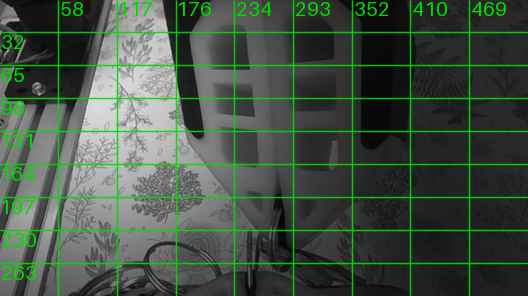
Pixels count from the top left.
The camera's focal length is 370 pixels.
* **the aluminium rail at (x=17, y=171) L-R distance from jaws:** left 21 centimetres
